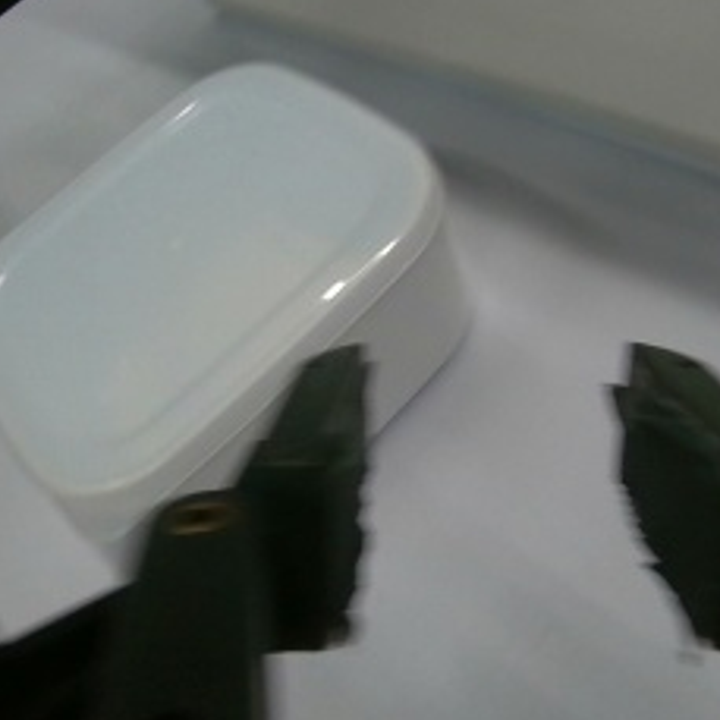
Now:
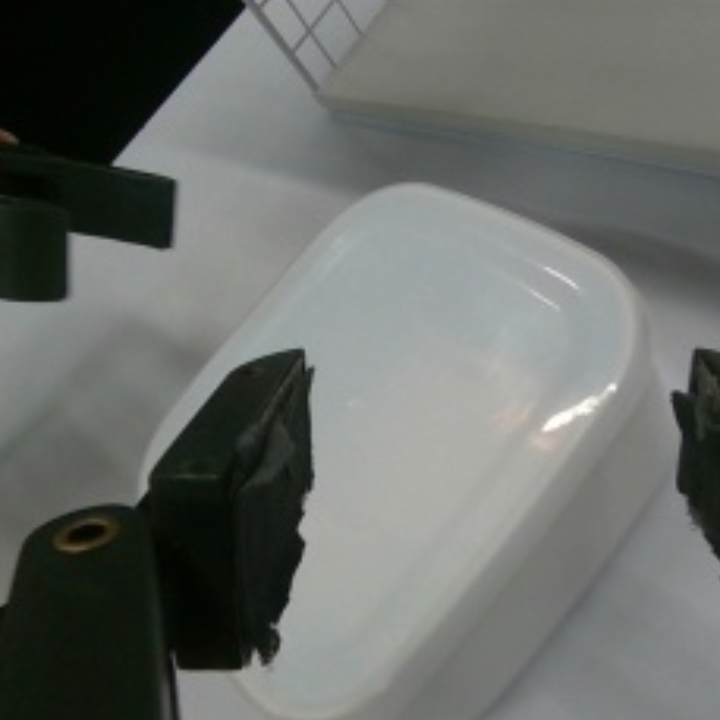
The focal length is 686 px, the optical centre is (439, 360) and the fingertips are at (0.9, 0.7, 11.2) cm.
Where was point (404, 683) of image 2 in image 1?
[174, 469]
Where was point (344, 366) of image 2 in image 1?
[176, 211]
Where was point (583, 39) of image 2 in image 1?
out of view
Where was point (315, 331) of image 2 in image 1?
[155, 180]
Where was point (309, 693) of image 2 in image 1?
[85, 468]
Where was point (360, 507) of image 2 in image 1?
[163, 326]
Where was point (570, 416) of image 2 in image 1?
[355, 265]
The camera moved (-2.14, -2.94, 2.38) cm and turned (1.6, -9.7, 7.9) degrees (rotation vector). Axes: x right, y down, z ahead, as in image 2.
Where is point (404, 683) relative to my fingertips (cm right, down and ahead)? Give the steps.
In image 1: (174, 469)
Lens distortion: small
Without the rotation = (174, 469) rotated by (-1.6, 9.7, -7.9) degrees = (317, 509)
Disparity in y = 509 - 683 = -174 px
Pixels from centre = 509 - 360 = 149 px
Depth = (focal length * move down - pixels from centre * move ahead) / disparity = (686 * (-2.94) - 149 * 2.38) / (-174) = (-2016.84 - 354.62) / (-174) = -2371.46 / (-174) = 13.6 cm
Right of the camera = (x - centre x) * depth / focal length = (404 - 439) * 13.6 / 686 = -0.7 cm
Down from the camera = (y - centre y) * depth / focal length = (683 - 360) * 13.6 / 686 = 6.4 cm
From the fingertips = (right, down, depth) - fingertips = (-0.7, 6.4, 13.6) - (0.9, 0.7, 11.2) = (-1.6, 5.7, 2.4) cm
Between the fingers? no
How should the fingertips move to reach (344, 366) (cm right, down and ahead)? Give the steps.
In image 1: (176, 211)
Lens distortion: small
Without the rotation = (176, 211) rotated by (-1.6, 9.7, -7.9) degrees = (287, 266)
Disparity in y = 266 - 366 = -100 px
Pixels from centre = 266 - 360 = -94 px
Depth = (focal length * move down - pixels from centre * move ahead) / disparity = (686 * (-2.94) - (-94) * 2.38) / (-100) = (-2016.84 - (-223.72)) / (-100) = -1793.12 / (-100) = 17.9 cm
Right of the camera = (x - centre x) * depth / focal length = (344 - 439) * 17.9 / 686 = -2.5 cm
Down from the camera = (y - centre y) * depth / focal length = (366 - 360) * 17.9 / 686 = 0.2 cm
From the fingertips = (right, down, depth) - fingertips = (-2.5, 0.2, 17.9) - (0.9, 0.7, 11.2) = (-3.4, -0.5, 6.7) cm
Between the fingers? no
